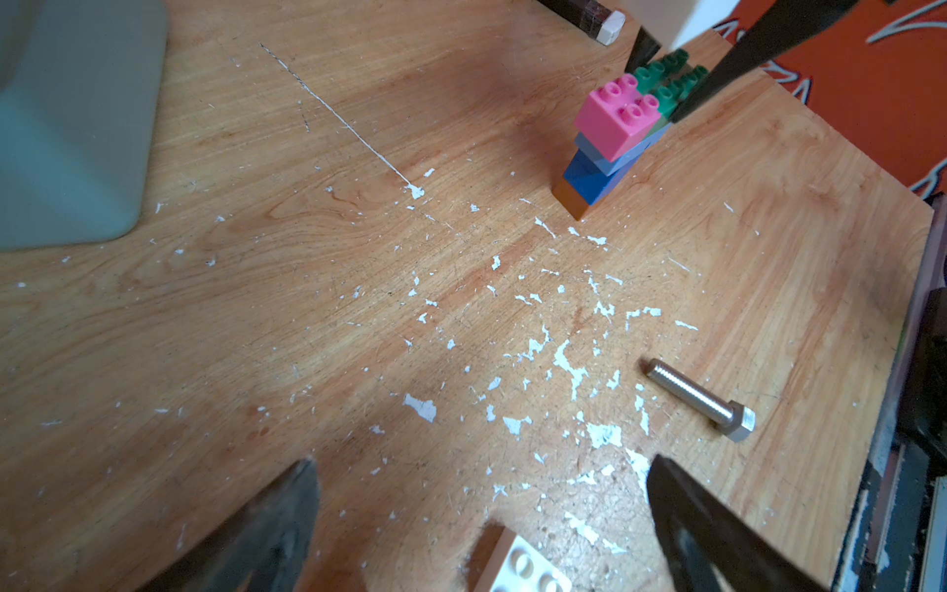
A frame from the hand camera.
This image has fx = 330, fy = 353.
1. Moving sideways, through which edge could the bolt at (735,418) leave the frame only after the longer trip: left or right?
left
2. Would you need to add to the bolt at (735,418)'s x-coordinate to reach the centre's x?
no
